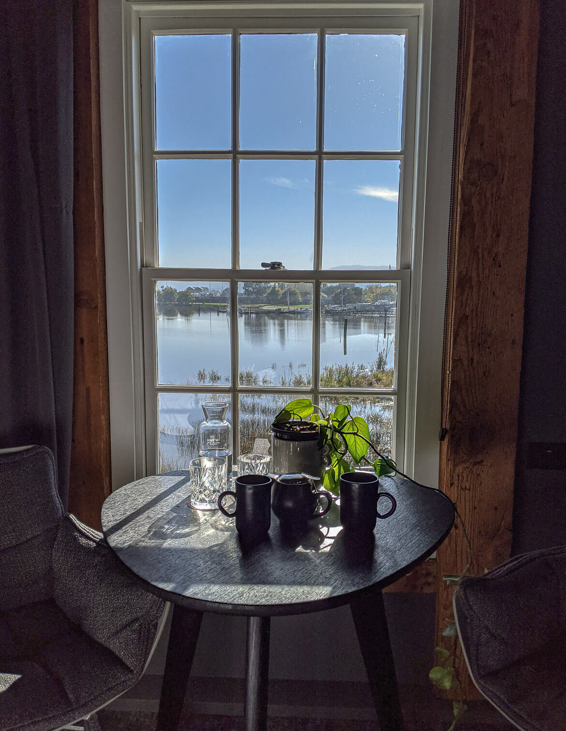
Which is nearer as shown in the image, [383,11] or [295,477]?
[295,477]

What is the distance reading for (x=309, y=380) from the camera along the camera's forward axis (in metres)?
1.80

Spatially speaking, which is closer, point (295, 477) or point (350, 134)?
point (295, 477)

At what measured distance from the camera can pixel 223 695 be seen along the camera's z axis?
170 centimetres

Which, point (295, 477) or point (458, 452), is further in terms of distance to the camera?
point (458, 452)

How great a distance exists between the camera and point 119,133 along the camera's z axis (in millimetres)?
1661

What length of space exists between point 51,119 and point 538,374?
1686 millimetres

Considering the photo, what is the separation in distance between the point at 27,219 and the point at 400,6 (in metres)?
1.34

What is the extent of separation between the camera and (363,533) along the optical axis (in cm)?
108

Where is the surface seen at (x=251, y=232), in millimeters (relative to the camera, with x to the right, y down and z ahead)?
(-109, -465, 1770)

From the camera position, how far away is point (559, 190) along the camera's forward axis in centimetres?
152

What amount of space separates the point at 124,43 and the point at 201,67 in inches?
10.0

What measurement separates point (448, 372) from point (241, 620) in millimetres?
1096

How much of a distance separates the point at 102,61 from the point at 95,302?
30.7 inches

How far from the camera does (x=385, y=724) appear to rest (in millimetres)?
1141

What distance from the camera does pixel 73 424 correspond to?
1732mm

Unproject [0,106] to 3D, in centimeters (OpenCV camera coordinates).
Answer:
(-84, -77, 150)

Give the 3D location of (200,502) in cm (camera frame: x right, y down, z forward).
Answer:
(-21, 35, 128)

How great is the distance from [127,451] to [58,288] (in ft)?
1.94

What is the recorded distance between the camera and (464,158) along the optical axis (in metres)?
1.52

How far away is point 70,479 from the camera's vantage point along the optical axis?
1.74m
